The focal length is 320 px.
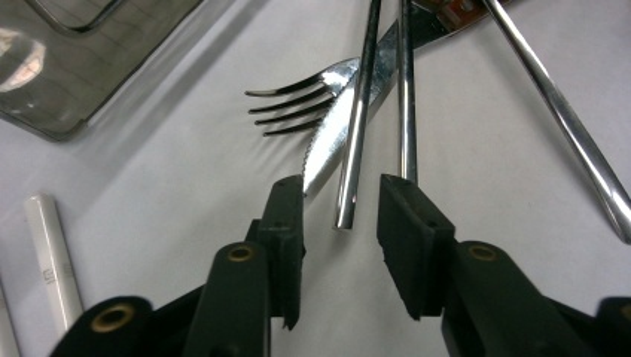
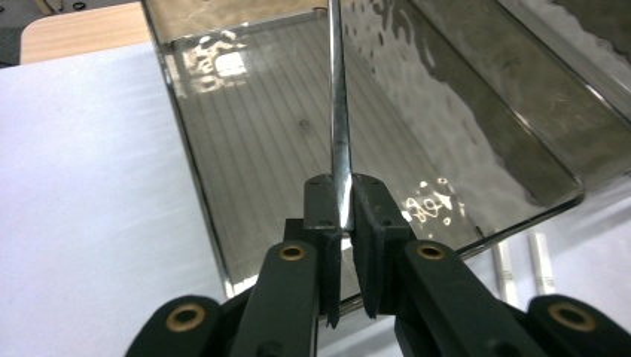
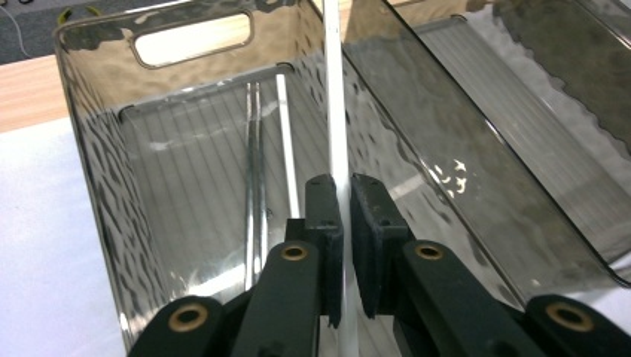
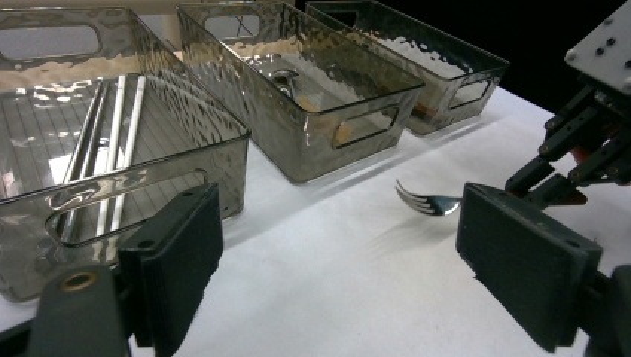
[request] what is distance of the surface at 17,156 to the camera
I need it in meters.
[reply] 0.262
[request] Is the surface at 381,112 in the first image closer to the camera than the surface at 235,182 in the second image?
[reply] Yep.
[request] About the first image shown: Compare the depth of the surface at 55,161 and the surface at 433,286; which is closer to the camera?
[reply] surface at 433,286
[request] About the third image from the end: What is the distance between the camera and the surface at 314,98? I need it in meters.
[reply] 0.254
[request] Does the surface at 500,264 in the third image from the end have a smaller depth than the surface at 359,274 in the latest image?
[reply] Yep.
